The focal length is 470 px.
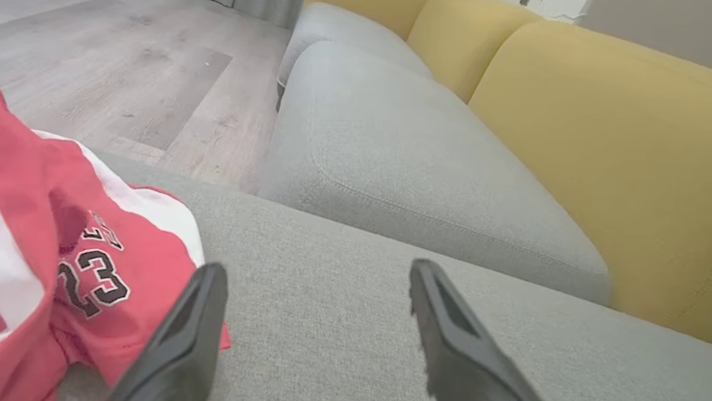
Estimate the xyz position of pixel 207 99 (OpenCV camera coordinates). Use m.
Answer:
(-0.546, -0.369, 1.706)

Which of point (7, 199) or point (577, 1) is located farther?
point (577, 1)

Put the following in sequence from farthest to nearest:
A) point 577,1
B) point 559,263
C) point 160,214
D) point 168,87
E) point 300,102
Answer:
point 577,1, point 168,87, point 300,102, point 559,263, point 160,214

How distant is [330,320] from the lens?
1.040ft

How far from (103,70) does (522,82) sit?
1343 mm

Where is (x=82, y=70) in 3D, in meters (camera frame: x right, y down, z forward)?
(-0.889, -0.424, 1.475)

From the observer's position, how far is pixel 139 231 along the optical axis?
259 mm

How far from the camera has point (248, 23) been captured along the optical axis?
126.36 inches

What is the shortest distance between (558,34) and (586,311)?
1.116 meters

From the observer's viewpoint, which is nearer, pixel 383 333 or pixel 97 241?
pixel 97 241

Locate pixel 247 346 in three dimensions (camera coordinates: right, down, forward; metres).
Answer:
(-0.064, 0.086, 0.267)

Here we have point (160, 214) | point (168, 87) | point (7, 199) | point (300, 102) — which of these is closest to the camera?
point (7, 199)

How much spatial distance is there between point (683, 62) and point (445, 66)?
105.4 centimetres

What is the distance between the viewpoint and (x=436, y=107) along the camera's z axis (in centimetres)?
124.6

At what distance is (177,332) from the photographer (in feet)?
0.261

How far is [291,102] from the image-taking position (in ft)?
3.654

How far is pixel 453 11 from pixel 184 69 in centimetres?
120.9

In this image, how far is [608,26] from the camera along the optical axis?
1.691 m

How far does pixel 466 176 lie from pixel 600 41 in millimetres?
706

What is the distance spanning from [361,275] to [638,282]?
0.626 m

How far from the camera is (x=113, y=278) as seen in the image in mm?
212

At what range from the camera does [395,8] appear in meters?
2.784
